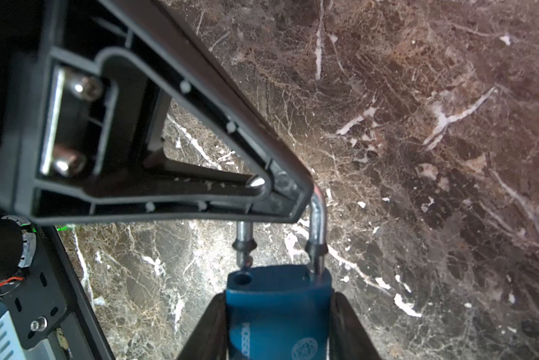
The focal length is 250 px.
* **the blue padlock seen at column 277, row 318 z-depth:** 82 millimetres
